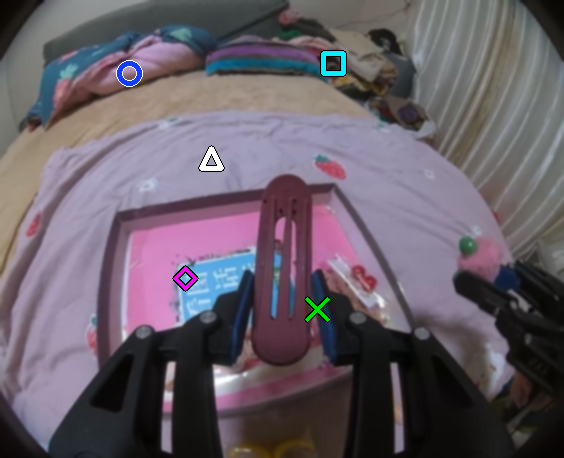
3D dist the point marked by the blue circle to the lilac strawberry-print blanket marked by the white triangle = 86 centimeters
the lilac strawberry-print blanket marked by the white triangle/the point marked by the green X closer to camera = The point marked by the green X
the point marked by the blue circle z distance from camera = 62 centimeters
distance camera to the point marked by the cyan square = 118 centimeters
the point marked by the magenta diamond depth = 22 centimeters
